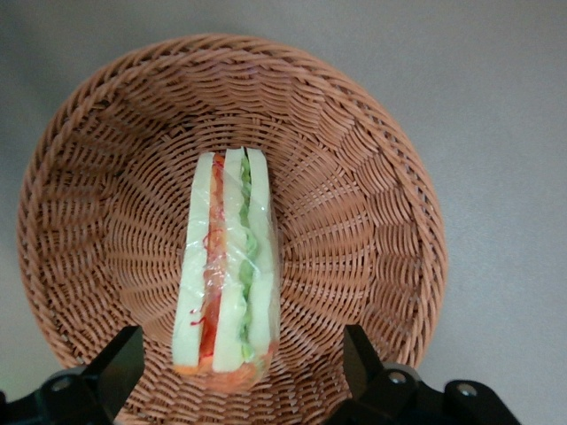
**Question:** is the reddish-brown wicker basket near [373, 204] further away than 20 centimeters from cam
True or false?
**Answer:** True.

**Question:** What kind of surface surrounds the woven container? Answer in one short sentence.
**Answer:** It is a plain, smooth grey surface.

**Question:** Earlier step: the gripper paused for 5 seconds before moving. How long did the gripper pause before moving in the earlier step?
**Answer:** 5 seconds

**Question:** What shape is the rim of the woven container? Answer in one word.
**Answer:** Round

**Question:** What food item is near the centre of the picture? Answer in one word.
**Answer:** Sandwich

